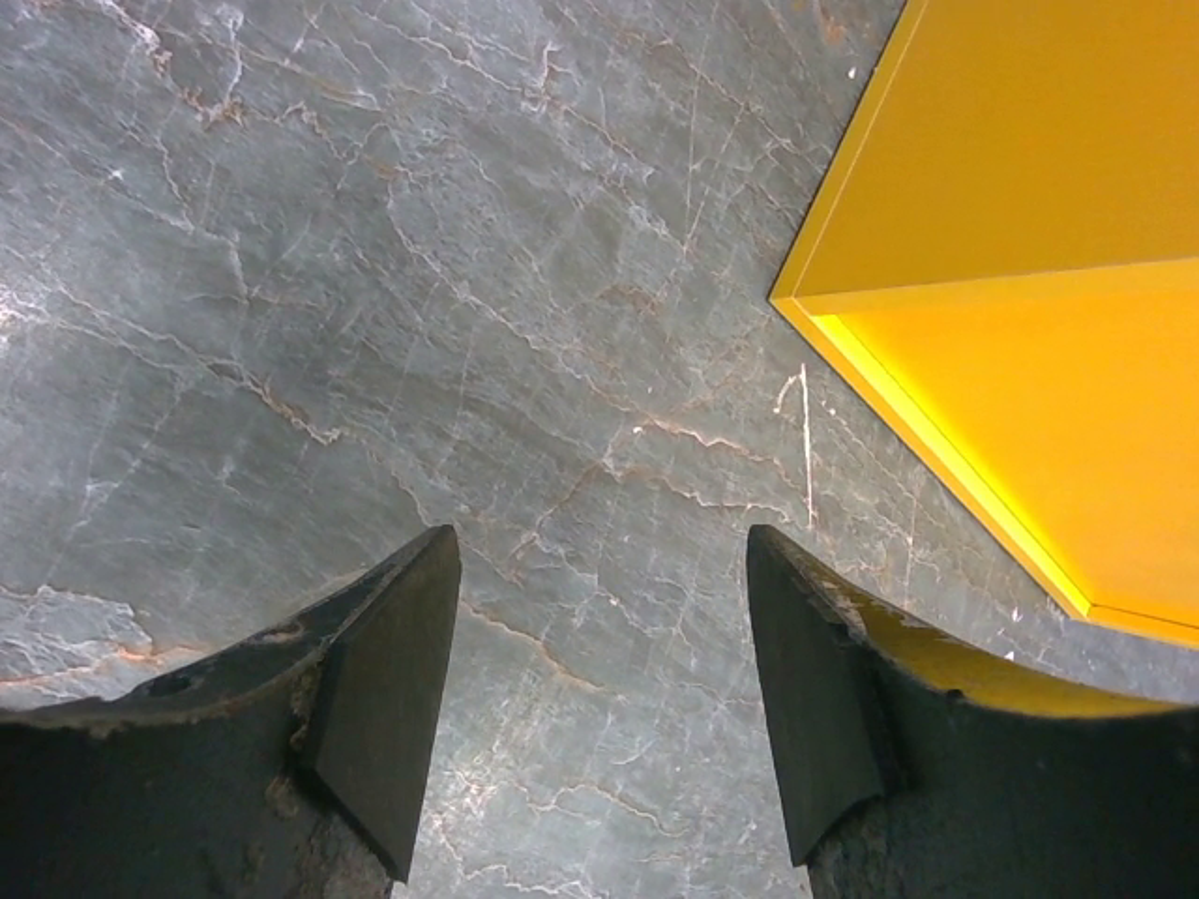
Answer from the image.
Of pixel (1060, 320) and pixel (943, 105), pixel (1060, 320) is higher.
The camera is 20 cm above the table.
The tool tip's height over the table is 8 cm.
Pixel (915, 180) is 5 cm above the table.
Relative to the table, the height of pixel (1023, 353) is 8 cm.
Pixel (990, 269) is 9 cm above the table.
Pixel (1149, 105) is 11 cm above the table.
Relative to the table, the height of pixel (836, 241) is 2 cm.
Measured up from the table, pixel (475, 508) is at 0 cm.
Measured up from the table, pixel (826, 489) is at 0 cm.
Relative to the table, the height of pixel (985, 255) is 8 cm.
